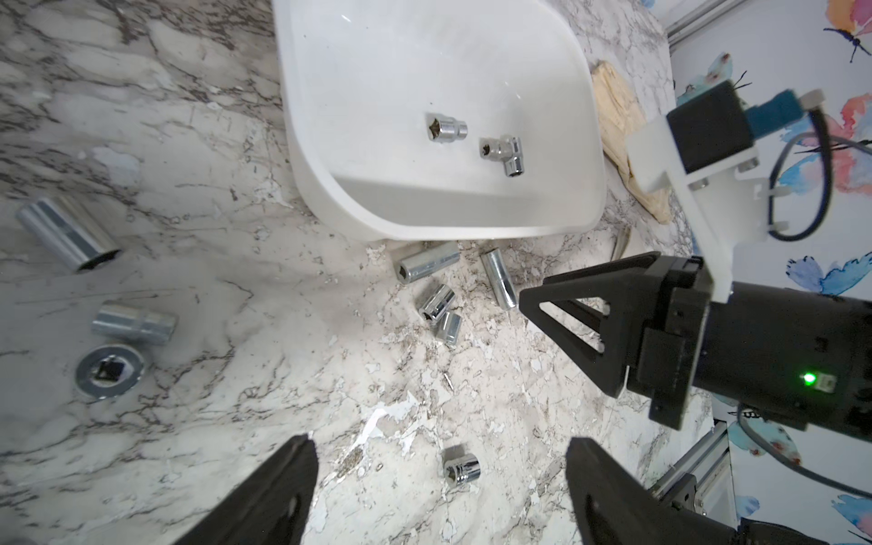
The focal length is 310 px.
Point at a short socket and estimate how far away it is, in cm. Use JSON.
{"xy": [463, 471], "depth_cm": 21.2}
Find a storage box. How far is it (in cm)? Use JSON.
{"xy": [377, 70], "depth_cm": 21.3}
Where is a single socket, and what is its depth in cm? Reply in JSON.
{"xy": [446, 128], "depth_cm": 23.3}
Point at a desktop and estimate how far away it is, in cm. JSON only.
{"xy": [213, 378], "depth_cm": 15.0}
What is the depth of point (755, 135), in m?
0.132
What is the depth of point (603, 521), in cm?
7.6
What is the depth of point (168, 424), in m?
0.139
